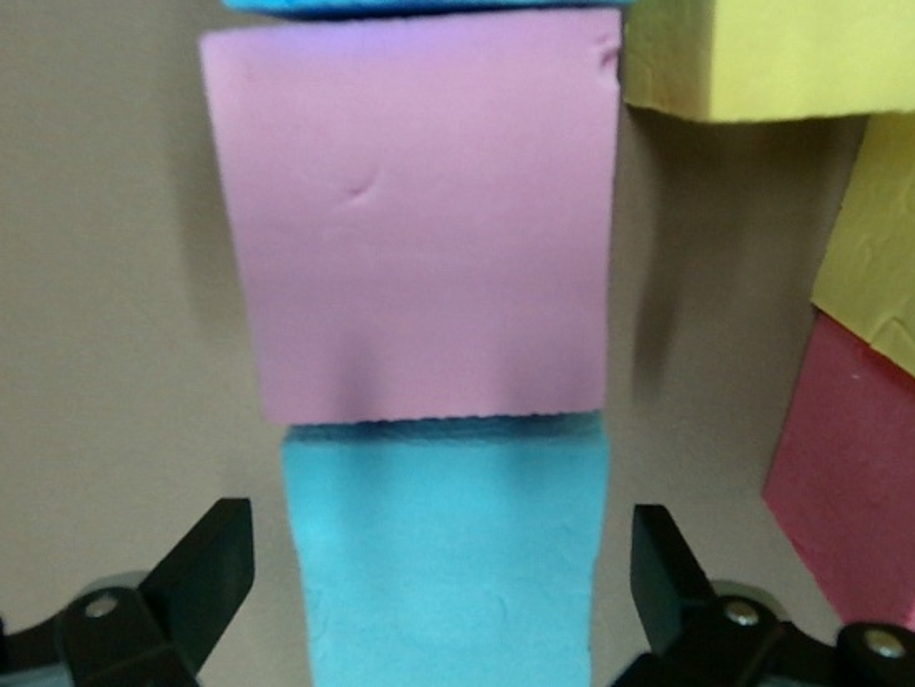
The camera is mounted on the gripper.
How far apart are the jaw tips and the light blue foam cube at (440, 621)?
40 millimeters from the fingertips.
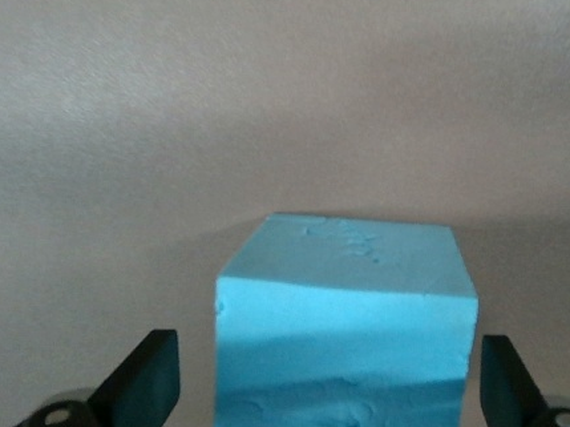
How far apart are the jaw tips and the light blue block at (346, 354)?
46 millimeters from the fingertips.
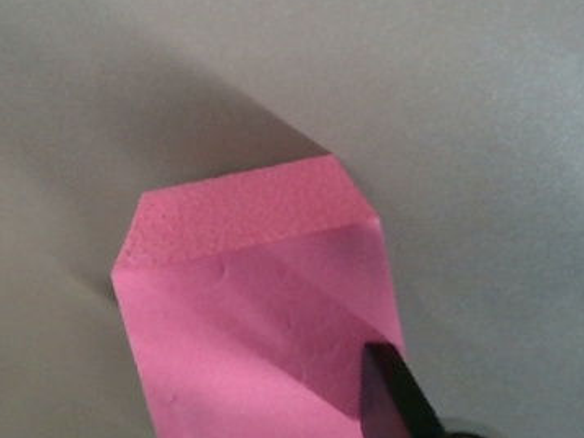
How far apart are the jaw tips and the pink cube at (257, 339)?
33 millimeters from the fingertips.
